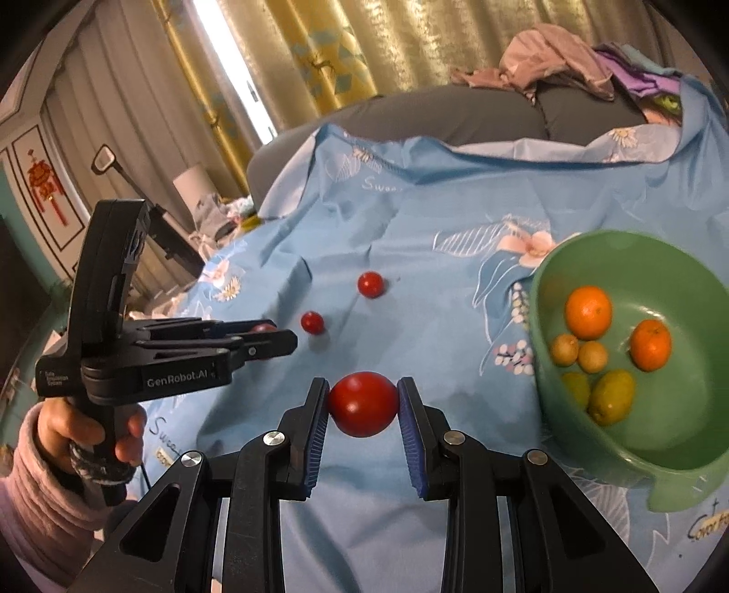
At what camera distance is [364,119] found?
1.690ft

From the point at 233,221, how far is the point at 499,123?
29.13 inches

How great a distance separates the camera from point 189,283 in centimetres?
173.0

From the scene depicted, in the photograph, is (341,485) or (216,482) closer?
(216,482)

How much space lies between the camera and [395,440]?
196 millimetres

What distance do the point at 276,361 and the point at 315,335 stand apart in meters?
0.053

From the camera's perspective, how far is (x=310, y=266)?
38.9 centimetres

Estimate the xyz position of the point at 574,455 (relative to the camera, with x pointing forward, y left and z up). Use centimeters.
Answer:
(11.6, -12.7, -8.5)

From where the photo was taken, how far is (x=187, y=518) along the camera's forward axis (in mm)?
42

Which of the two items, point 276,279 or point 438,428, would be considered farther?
point 276,279

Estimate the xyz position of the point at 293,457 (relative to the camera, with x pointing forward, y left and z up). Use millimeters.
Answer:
(72, 20, -42)

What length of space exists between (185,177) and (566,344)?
51.96 inches

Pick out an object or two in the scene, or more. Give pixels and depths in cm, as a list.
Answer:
- green bowl [546,292]: 17.4 cm

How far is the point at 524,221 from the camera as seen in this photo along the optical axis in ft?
1.011

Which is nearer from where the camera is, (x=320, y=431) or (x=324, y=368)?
(x=320, y=431)

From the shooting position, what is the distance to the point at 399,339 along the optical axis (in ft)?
0.883

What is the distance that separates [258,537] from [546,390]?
6.30 inches

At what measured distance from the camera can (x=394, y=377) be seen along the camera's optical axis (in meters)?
0.239
